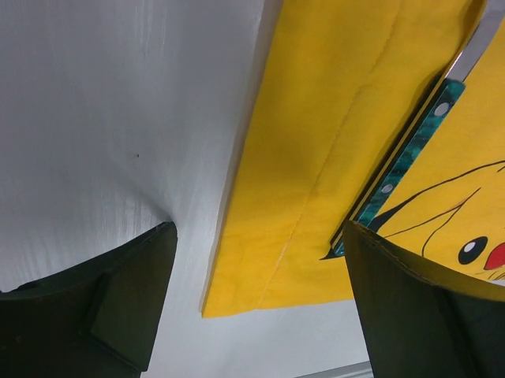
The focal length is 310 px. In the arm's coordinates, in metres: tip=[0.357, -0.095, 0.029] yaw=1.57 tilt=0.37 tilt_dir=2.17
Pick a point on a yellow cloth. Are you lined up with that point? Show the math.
Yellow cloth: pixel (351, 64)
Where the gripper would land: (252, 215)
Error right in the picture ≈ 0.040 m
Error up in the picture ≈ 0.072 m
Picture right, in the arm's axes = (cos(yaw), sin(yaw)) = (cos(1.57), sin(1.57)) = (0.001, 1.000)
Picture up, in the arm's axes = (-sin(yaw), cos(yaw)) = (-1.000, 0.001)
Move = error right × picture right + error up × picture up = 0.040 × (0.001, 1.000) + 0.072 × (-1.000, 0.001) = (-0.072, 0.040) m
New position = tip + move = (0.357, -0.095) + (-0.072, 0.040) = (0.285, -0.055) m
Length of the move = √((-0.072)² + 0.040²) = 0.082 m
Lined up (within 0.02 m)? 0.082 ≥ 0.02, so no
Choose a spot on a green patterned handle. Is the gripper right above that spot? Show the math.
Green patterned handle: pixel (450, 90)
Where the gripper would land: (252, 215)
Error right in the picture ≈ 0.085 m
Error up in the picture ≈ 0.059 m
Picture right, in the arm's axes = (cos(yaw), sin(yaw)) = (cos(1.57), sin(1.57)) = (0.001, 1.000)
Picture up, in the arm's axes = (-sin(yaw), cos(yaw)) = (-1.000, 0.001)
Move = error right × picture right + error up × picture up = 0.085 × (0.001, 1.000) + 0.059 × (-1.000, 0.001) = (-0.059, 0.085) m
New position = tip + move = (0.357, -0.095) + (-0.059, 0.085) = (0.298, -0.010) m
Length of the move = √((-0.059)² + 0.085²) = 0.103 m
Lined up (within 0.02 m)? 0.103 ≥ 0.02, so no
